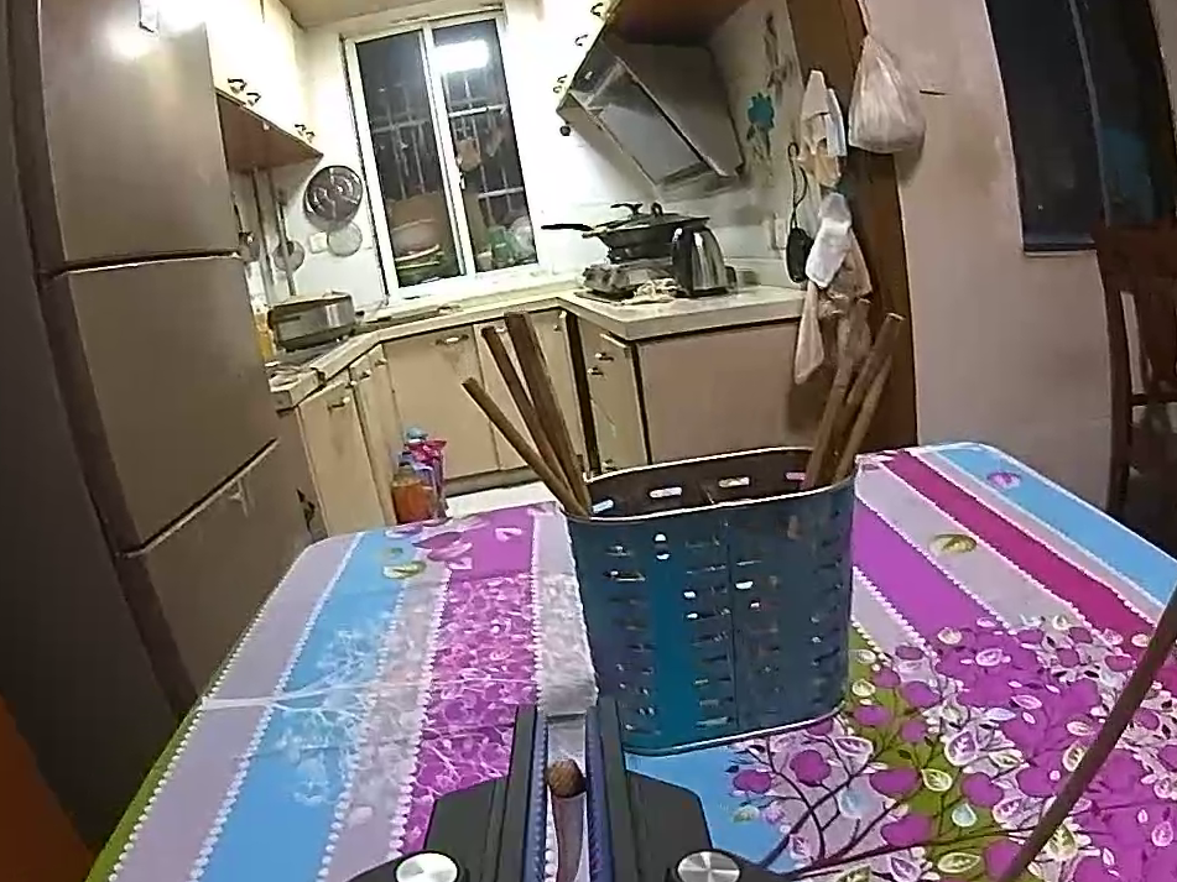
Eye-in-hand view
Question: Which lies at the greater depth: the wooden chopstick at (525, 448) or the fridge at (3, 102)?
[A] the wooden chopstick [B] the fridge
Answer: B

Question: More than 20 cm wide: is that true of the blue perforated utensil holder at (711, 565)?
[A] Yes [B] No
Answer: B

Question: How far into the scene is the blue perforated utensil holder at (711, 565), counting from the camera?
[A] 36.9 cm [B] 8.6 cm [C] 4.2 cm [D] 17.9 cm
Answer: A

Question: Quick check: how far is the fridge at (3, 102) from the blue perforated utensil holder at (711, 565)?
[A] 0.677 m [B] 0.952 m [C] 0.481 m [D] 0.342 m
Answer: B

